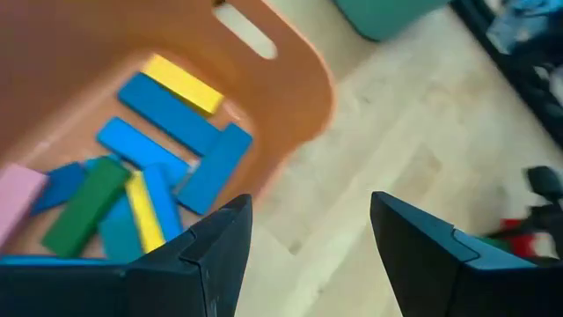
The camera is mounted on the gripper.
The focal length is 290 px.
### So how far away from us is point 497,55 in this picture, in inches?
20.7 in.

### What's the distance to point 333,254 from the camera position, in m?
0.308 m.

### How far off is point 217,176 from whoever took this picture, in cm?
25.9 cm.

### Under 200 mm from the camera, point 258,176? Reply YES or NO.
NO.

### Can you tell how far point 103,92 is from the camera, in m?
0.247 m.

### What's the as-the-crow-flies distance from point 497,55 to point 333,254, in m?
0.505 m.

